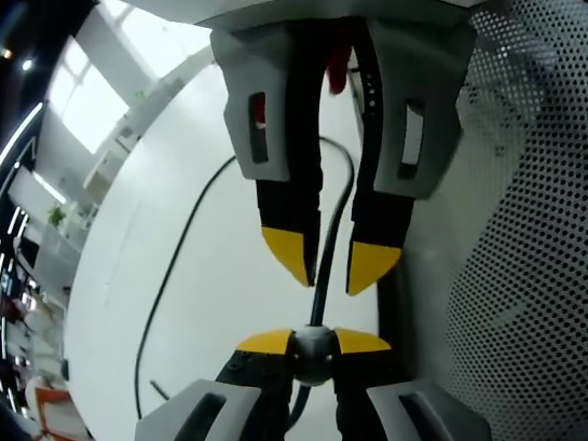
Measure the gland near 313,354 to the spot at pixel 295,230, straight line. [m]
Close to 0.056 m.
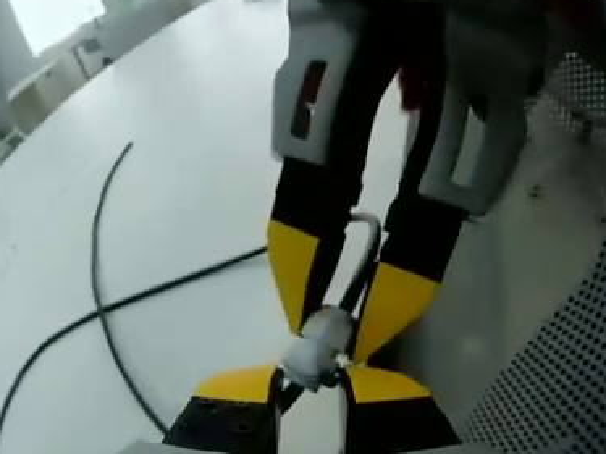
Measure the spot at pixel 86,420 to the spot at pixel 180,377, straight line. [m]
Close to 0.114 m.
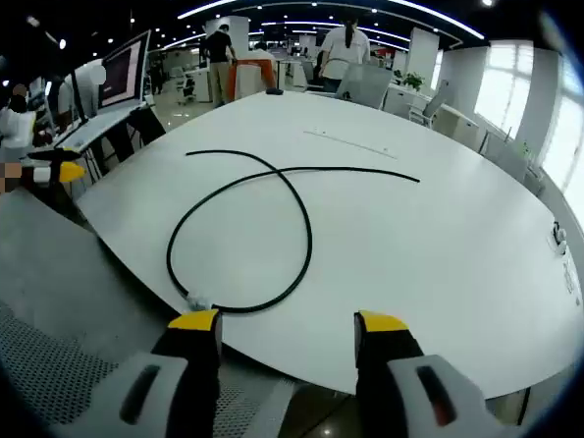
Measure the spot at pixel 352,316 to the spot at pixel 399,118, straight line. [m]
Close to 0.943 m.
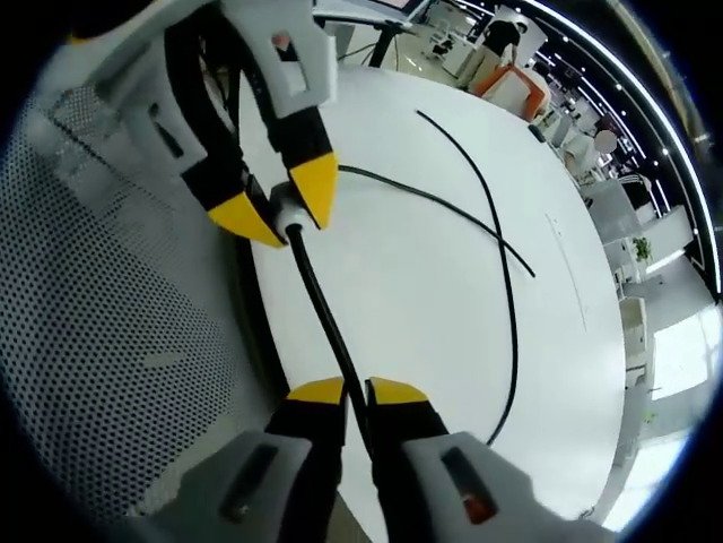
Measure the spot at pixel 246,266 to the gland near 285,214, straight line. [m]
Close to 0.112 m.
